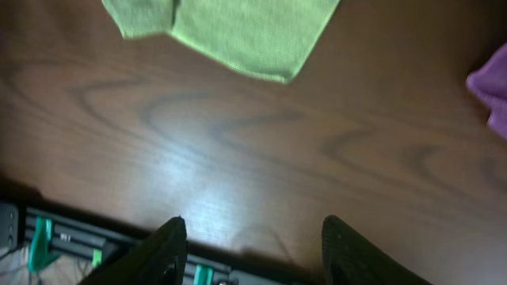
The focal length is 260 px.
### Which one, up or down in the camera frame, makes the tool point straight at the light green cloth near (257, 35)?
Up.

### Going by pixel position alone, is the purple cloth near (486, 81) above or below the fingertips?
Above.

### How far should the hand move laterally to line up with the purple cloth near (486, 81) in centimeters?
Right by 23 cm.

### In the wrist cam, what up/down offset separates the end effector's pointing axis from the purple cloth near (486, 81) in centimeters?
Up by 2 cm.

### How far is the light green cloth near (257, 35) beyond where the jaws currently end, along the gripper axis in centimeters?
24 cm.

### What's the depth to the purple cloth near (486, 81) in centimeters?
25 cm.

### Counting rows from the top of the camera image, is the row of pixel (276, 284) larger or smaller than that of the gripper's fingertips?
Larger.

